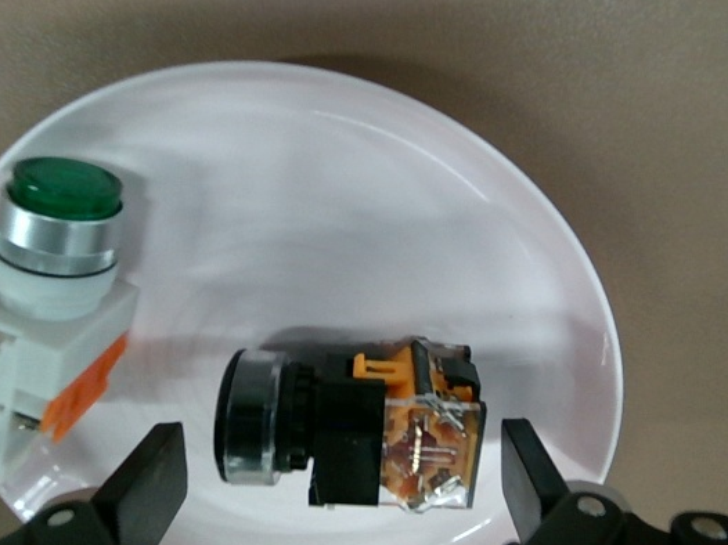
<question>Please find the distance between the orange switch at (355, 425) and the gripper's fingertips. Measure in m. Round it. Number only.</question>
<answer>0.03</answer>
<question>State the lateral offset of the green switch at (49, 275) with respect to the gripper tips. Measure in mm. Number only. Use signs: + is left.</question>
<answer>+65</answer>
